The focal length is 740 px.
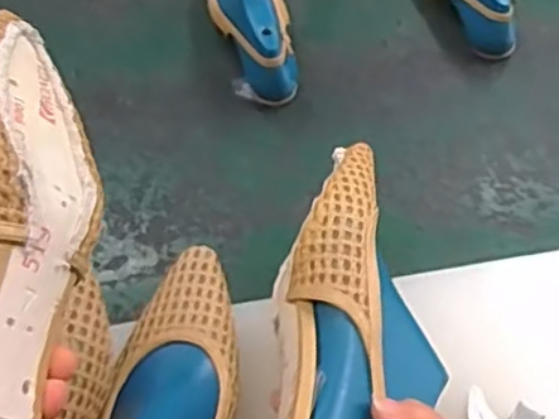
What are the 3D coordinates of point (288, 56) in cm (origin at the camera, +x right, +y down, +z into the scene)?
(0.9, -15.9, 75.1)

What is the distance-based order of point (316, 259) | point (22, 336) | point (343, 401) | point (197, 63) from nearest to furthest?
point (22, 336) → point (343, 401) → point (316, 259) → point (197, 63)

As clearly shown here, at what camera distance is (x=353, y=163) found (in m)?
0.517

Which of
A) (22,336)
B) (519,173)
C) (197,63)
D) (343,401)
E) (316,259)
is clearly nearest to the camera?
(22,336)

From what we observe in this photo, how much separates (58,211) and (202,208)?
34.9cm

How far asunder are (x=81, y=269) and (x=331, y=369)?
0.157 metres

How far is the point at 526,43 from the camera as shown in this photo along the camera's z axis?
0.835 meters

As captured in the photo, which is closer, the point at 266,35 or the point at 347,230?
the point at 347,230

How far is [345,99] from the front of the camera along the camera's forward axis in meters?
0.790

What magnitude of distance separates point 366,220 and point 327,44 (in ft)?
1.405

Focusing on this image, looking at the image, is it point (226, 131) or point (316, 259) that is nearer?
point (316, 259)

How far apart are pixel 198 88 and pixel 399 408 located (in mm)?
490

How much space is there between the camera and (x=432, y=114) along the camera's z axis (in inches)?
30.16

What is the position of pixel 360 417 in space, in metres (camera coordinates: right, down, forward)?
(0.045, 0.113, 0.415)

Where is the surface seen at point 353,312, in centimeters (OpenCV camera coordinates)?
(4.5, 6.0, 44.4)

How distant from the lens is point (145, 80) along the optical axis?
2.702 feet

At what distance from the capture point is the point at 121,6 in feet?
3.039

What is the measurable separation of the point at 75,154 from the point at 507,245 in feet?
1.323

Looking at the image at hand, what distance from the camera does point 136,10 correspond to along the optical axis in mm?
915

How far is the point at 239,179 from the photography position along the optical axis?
0.720 m

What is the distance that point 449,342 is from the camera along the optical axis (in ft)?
1.730

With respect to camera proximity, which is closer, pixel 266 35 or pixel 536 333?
pixel 536 333

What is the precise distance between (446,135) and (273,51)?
0.196 meters
